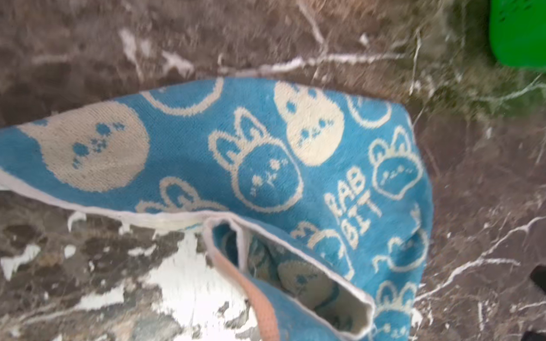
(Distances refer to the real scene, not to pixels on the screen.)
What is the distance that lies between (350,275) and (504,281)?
26.8cm

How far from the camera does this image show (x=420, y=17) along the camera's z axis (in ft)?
0.906

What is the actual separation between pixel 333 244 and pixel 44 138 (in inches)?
7.54

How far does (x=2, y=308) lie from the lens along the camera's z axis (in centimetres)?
15.9

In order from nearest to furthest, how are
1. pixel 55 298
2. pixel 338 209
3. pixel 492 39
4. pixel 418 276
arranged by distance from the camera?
pixel 55 298 → pixel 338 209 → pixel 418 276 → pixel 492 39

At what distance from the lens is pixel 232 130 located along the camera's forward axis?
7.74 inches

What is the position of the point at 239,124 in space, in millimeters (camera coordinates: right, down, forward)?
(-22, -27, 198)

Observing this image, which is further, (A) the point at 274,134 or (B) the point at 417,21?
(B) the point at 417,21

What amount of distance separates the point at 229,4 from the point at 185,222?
5.47 inches

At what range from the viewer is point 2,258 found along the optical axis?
16.0cm

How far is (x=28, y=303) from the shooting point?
6.45 inches

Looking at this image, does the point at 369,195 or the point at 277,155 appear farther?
the point at 369,195

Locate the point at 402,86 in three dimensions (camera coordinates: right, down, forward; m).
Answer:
(0.119, -0.070, 0.270)

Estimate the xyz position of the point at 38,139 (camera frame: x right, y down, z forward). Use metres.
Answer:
(-0.122, -0.014, 0.158)

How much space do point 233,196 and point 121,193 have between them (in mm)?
67

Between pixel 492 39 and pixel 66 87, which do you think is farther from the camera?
pixel 492 39

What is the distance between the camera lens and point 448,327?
0.311 m

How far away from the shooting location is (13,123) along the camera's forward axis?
0.532ft

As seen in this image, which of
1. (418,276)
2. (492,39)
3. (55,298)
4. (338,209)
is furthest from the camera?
(492,39)

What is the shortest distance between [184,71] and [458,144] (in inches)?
10.92

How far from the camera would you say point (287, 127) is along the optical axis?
0.701ft

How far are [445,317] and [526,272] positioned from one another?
6.54 inches

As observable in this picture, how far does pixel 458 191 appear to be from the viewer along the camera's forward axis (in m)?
0.308
